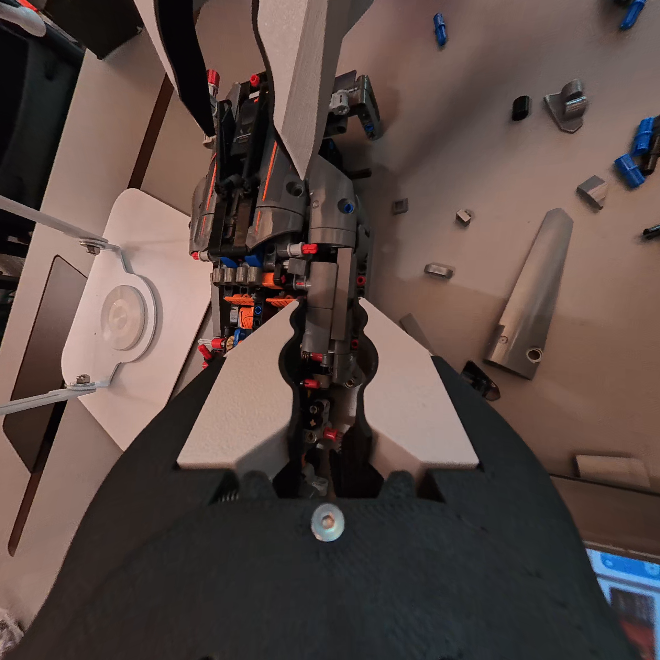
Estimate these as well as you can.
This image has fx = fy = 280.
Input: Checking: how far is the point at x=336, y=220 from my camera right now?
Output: around 14.2 cm
